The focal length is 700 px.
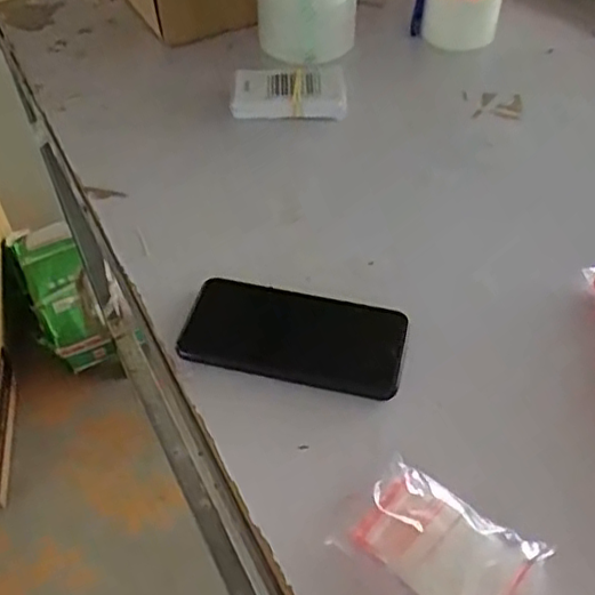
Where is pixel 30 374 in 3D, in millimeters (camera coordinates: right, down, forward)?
(-549, 157, 1425)

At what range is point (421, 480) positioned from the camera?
1.390 feet

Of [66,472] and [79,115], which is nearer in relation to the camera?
[79,115]

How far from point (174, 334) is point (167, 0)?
1.369 ft

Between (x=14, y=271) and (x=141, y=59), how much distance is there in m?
0.956

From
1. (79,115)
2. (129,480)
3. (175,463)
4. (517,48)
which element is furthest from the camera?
(129,480)

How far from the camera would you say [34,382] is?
142.8cm

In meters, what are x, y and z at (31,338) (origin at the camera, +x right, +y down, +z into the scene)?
(-0.543, 0.084, 1.419)

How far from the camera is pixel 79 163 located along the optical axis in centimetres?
69.3

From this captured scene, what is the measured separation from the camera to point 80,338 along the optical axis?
1.414m

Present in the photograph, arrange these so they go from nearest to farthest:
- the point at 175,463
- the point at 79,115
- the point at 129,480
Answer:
the point at 79,115, the point at 175,463, the point at 129,480

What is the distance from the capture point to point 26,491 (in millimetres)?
1300

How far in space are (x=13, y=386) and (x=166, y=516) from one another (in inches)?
16.61

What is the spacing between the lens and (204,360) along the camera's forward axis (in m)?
0.500

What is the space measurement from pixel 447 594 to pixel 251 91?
0.537 meters

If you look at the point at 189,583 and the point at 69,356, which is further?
the point at 69,356

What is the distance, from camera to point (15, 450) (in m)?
1.341

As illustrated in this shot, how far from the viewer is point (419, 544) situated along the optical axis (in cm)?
39.9

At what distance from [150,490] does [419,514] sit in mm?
1000

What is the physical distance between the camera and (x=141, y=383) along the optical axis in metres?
1.256

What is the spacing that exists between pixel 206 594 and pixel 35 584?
31.2cm

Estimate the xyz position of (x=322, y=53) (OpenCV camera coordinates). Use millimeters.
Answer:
(29, -281, 813)

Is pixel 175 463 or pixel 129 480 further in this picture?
pixel 129 480
